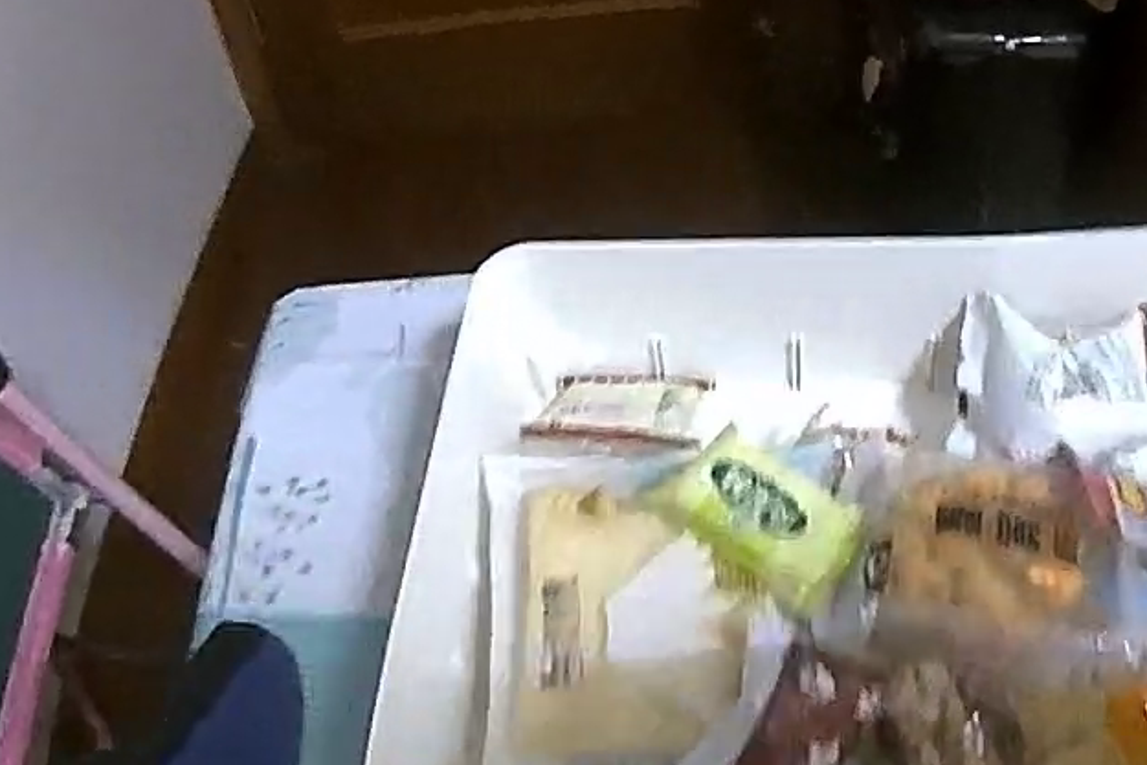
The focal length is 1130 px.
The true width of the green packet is 0.039 m.
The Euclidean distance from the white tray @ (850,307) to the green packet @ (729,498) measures 0.117 m.
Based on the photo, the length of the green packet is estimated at 0.065 m.
